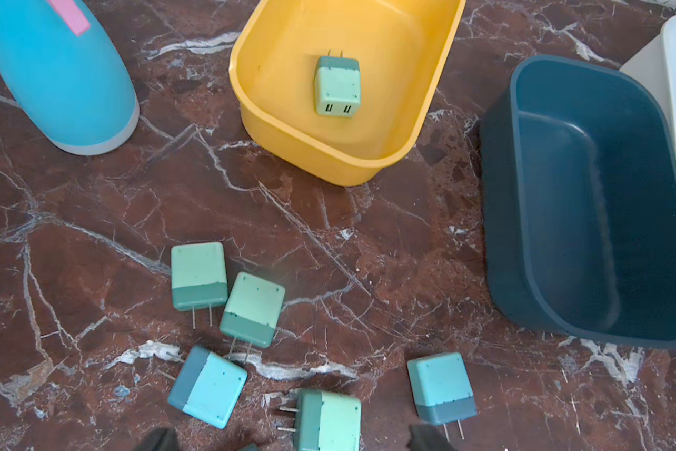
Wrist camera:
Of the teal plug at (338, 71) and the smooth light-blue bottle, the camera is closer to the smooth light-blue bottle.
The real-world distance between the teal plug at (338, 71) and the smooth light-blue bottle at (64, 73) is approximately 9 inches.
